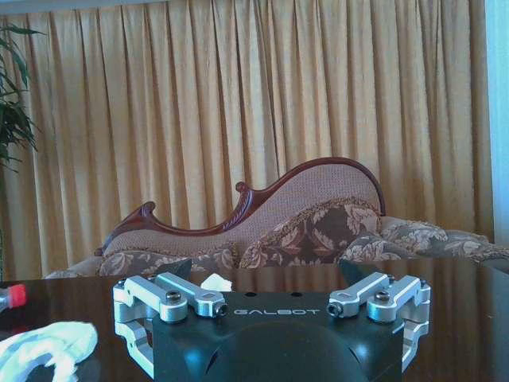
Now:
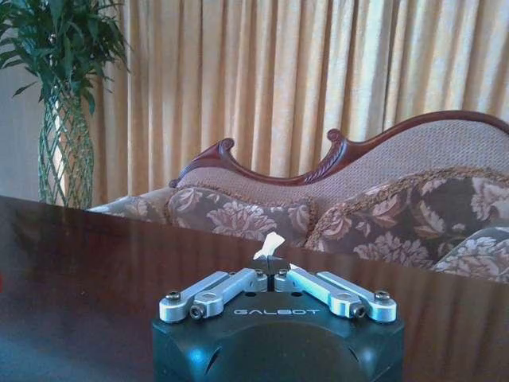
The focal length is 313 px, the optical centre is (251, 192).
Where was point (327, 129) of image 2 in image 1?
[234, 182]
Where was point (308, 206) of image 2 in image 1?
[230, 249]
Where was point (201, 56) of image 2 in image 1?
[110, 130]
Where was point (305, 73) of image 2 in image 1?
[209, 138]
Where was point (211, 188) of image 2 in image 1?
[140, 249]
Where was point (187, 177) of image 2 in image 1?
[114, 243]
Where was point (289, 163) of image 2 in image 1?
[206, 216]
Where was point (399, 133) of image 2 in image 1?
[291, 178]
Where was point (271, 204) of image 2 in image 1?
[198, 253]
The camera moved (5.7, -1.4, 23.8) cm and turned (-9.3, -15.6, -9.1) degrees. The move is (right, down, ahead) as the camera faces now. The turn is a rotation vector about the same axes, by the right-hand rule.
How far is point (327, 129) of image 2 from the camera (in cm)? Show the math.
Match in image 1: (234, 182)
Lens distortion: small
Without the rotation = (234, 182) rotated by (9.3, 15.6, 9.1) degrees = (327, 134)
Disparity in y = 134 - 129 = 5 px, too small to triangulate
Depth by eye ≈ 195.7 cm
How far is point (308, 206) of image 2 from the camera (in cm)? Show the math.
Match in image 1: (230, 249)
Lens distortion: small
Without the rotation = (230, 249) rotated by (9.3, 15.6, 9.1) degrees = (311, 201)
Disparity in y = 201 - 206 = -5 px, too small to triangulate
Depth by eye ≈ 140.7 cm
